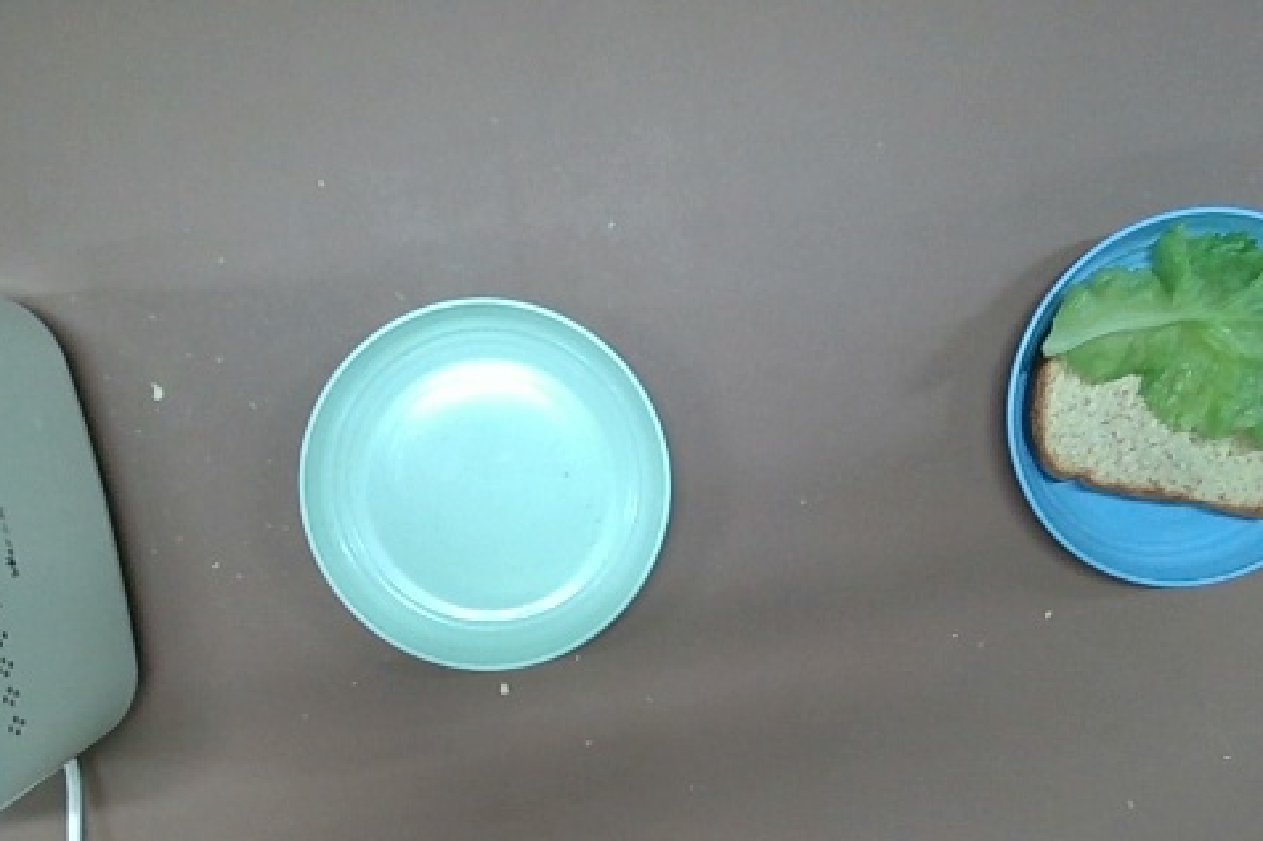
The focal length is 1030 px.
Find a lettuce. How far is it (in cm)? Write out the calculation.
Pixel: (1243, 338)
Edges: (1203, 435), (1206, 233)
Size in pixels = √((1206 − 1203)² + (435 − 233)²) = 202 px
True size ≈ 10.4 cm
Distance from the camera = focal length × true size ÷ size in pixels = 1030 × 10.4 ÷ 202 = 53.0 cm
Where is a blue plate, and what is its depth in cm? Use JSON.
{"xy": [1160, 545], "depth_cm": 56.2}
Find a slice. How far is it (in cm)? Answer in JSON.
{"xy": [1102, 439], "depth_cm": 54.6}
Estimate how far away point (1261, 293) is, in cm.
51.7
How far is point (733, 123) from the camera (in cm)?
53.6
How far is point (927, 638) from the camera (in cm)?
58.4
